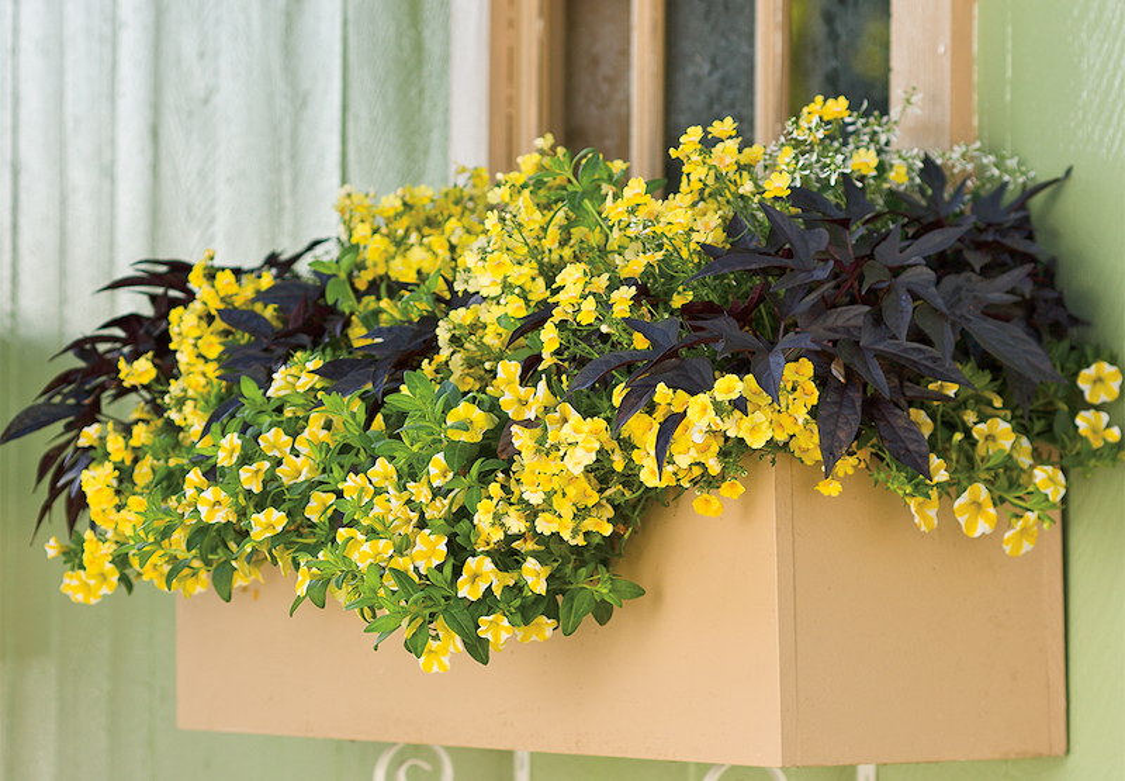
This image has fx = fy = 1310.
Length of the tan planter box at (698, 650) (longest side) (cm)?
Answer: I'd say 67.3 cm.
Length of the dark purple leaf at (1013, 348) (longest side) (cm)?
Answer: I'd say 8.6 cm.
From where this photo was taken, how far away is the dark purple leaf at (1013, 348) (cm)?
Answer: It's about 95.1 cm away.
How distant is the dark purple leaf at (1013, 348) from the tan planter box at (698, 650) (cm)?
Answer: 32.0 cm
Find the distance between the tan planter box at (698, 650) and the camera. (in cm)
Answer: Depth: 97.4 cm.
